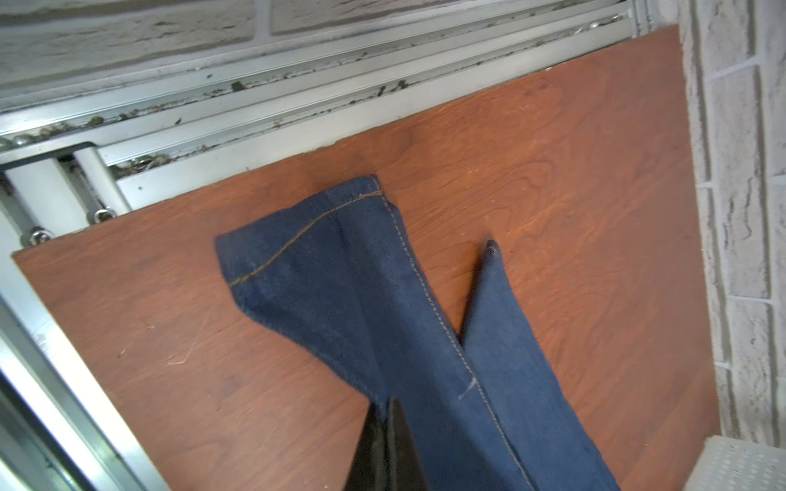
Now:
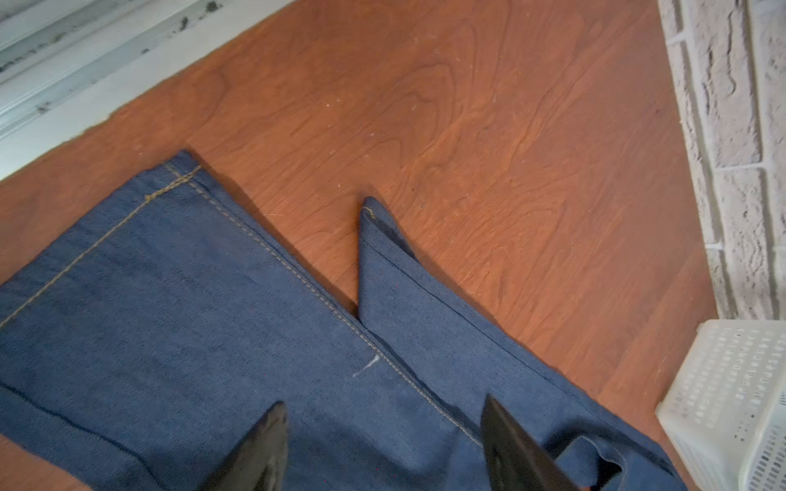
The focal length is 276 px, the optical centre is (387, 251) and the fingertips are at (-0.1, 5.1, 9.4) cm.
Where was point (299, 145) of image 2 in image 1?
[444, 195]
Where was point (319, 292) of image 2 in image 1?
[438, 312]
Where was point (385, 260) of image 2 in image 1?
[497, 294]
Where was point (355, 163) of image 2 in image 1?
[477, 220]
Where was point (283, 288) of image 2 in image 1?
[416, 302]
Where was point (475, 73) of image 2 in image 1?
[567, 174]
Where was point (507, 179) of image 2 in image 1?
[576, 261]
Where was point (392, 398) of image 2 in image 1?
[478, 424]
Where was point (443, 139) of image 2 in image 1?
[538, 217]
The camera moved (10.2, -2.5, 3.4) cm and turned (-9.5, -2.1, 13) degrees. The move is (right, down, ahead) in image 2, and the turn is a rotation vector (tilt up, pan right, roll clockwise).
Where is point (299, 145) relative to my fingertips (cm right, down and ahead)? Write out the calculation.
Same point in image 1: (444, 195)
Lens distortion: small
Without the rotation = (444, 195) rotated by (9.5, 2.1, -13) degrees = (438, 131)
Shift in x = 438 - 299 = 139 px
Pixels from centre = 438 - 387 = 51 px
Depth = (focal length * move right - pixels from centre * move ahead) / shift = (276 * 10.2 - 51 * 3.4) / 139 = (2815.2 - 173.4) / 139 = 2641.8 / 139 = 19.0 cm
Right of the camera ≈ -6.1 cm
Down from the camera ≈ -6.9 cm
Offset = (right, down, depth) - fingertips = (-6.1, -6.9, 19.0) - (-0.1, 5.1, 9.4) = (-6.0, -12.0, 9.6) cm
Between the fingers? no
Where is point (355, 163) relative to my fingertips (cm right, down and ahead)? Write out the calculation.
Same point in image 1: (477, 220)
Lens distortion: small
Without the rotation = (477, 220) rotated by (9.5, 2.1, -13) degrees = (477, 150)
Shift in x = 477 - 355 = 122 px
Pixels from centre = 477 - 387 = 90 px
Depth = (focal length * move right - pixels from centre * move ahead) / shift = (276 * 10.2 - 90 * 3.4) / 122 = (2815.2 - 306) / 122 = 2509.2 / 122 = 20.6 cm
Right of the camera ≈ -2.3 cm
Down from the camera ≈ -6.1 cm
Offset = (right, down, depth) - fingertips = (-2.3, -6.1, 20.6) - (-0.1, 5.1, 9.4) = (-2.2, -11.2, 11.2) cm
Between the fingers? no
